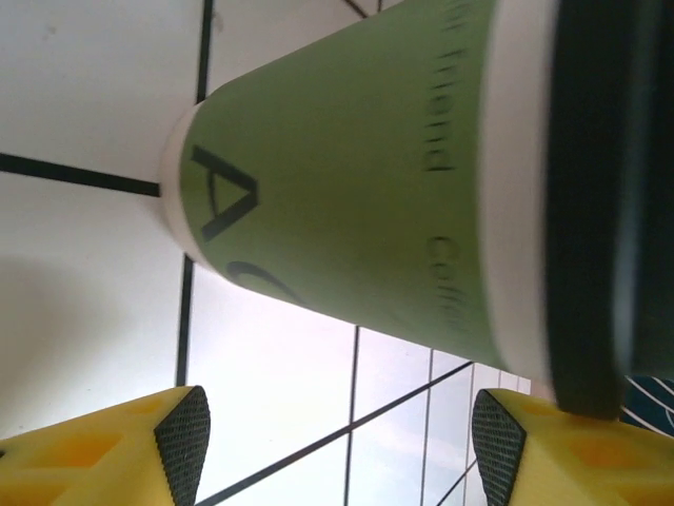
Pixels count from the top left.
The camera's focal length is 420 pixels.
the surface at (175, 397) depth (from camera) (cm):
8
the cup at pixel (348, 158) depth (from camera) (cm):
7
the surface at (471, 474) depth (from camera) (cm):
38
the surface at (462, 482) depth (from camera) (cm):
36
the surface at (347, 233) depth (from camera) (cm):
7
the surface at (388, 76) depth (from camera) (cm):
7
